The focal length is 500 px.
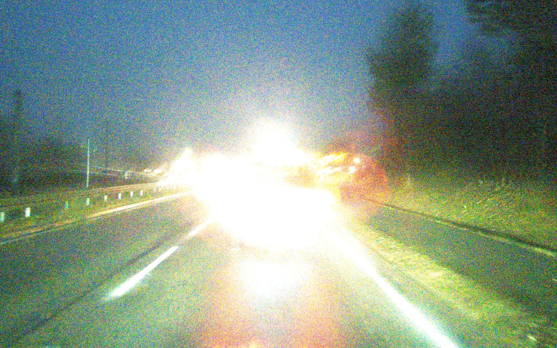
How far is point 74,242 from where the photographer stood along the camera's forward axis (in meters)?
10.4

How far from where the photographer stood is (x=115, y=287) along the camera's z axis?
6.75 m

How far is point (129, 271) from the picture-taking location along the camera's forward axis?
7747 mm

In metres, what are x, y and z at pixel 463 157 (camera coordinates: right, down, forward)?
(8.72, -0.75, 23.49)

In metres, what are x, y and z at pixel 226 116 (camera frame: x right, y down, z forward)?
(-0.75, -0.79, 7.16)

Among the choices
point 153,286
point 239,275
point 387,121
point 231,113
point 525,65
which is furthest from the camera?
point 387,121

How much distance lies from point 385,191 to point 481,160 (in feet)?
43.4

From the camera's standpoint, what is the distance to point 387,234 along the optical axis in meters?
11.4

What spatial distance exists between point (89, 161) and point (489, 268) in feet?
49.8

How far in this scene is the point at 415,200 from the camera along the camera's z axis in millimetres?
23299

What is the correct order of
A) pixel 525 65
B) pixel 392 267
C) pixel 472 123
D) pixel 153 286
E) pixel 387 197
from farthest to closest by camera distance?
pixel 387 197 → pixel 472 123 → pixel 525 65 → pixel 392 267 → pixel 153 286

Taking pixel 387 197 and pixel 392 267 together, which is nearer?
pixel 392 267

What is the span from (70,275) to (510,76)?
1689 centimetres

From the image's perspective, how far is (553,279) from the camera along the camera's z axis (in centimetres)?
692

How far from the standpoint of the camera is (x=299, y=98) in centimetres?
752

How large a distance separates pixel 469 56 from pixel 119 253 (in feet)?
56.0

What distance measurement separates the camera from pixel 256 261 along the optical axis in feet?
28.7

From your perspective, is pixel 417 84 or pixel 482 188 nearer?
pixel 482 188

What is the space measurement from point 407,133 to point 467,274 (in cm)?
2306

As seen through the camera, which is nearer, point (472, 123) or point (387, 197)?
point (472, 123)

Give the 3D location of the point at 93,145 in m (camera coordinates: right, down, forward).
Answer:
(-7.01, -1.04, 18.81)

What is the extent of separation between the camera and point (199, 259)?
8.81 m

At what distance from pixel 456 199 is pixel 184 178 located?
19.4m
